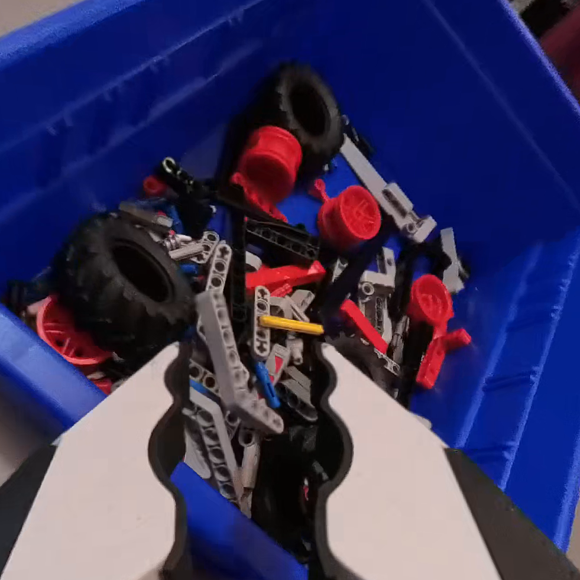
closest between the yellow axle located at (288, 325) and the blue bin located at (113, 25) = The blue bin.
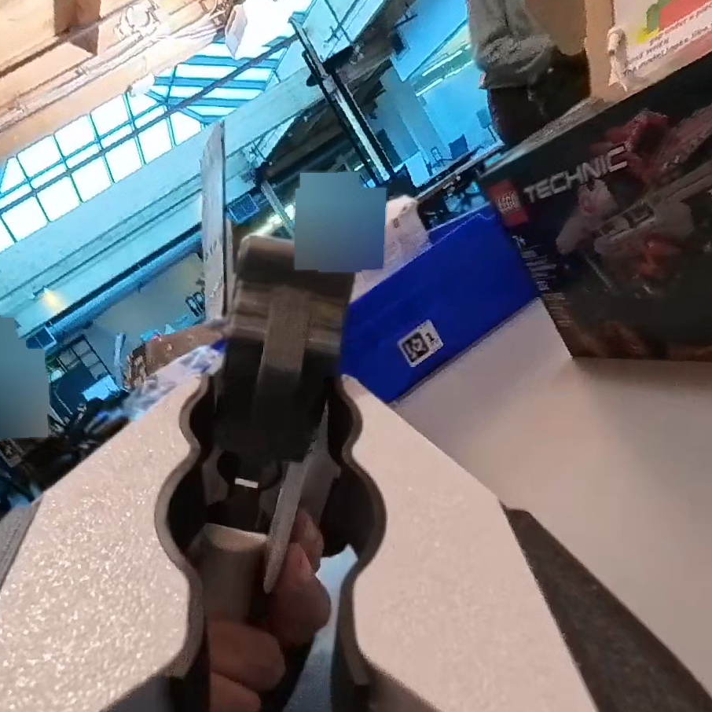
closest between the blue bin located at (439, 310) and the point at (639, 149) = The point at (639, 149).
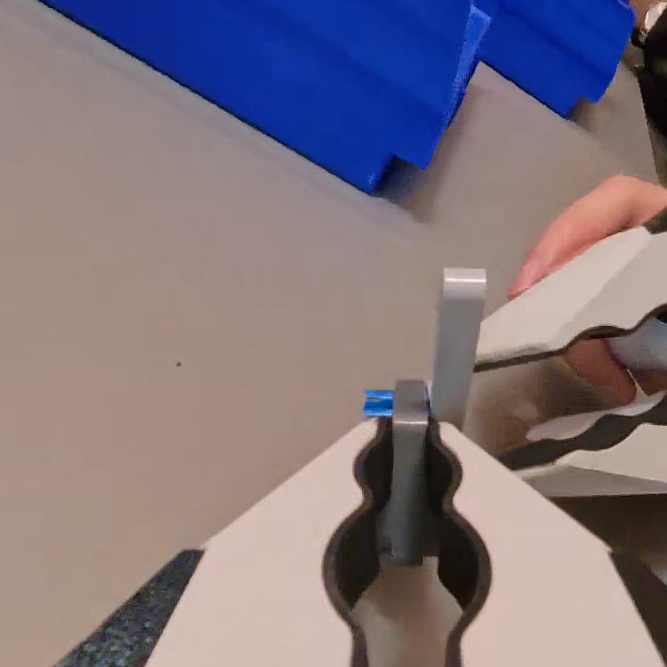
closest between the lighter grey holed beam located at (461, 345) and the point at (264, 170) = The lighter grey holed beam located at (461, 345).
